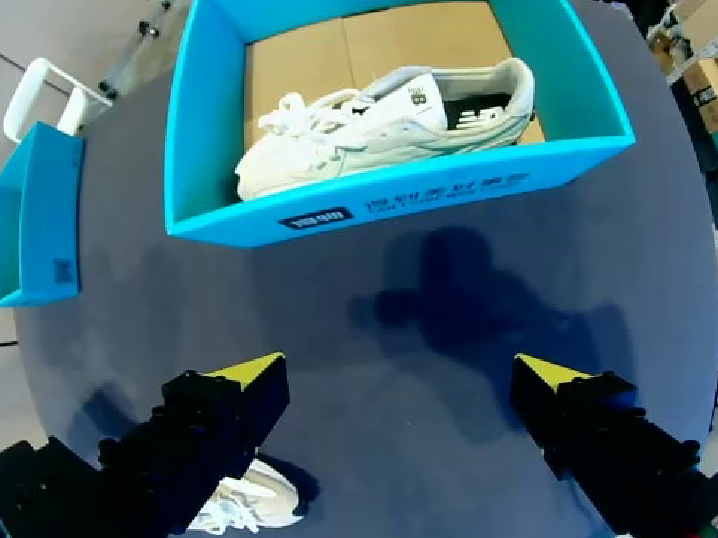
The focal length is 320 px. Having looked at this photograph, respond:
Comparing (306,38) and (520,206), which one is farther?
(306,38)

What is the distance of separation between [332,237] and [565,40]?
0.32 m

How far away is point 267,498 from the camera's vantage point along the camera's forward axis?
0.930ft

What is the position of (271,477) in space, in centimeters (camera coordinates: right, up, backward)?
(-11.3, -25.1, -30.8)

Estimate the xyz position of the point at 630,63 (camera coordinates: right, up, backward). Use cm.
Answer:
(41.0, 31.6, -26.3)

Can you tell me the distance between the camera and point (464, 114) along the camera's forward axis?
267 mm

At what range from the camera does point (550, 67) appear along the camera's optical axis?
0.23m

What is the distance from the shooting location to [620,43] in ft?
0.87

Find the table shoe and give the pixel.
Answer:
(253,498)

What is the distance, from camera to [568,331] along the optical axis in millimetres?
292

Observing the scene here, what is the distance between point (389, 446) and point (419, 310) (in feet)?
0.55

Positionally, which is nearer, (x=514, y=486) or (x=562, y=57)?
(x=562, y=57)

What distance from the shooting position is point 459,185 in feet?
0.75

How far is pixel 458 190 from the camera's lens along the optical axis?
0.24m

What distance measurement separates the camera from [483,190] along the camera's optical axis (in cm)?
25.6

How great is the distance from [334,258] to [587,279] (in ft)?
0.94

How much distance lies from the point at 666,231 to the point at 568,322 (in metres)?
0.21

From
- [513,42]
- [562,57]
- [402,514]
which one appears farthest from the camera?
[402,514]
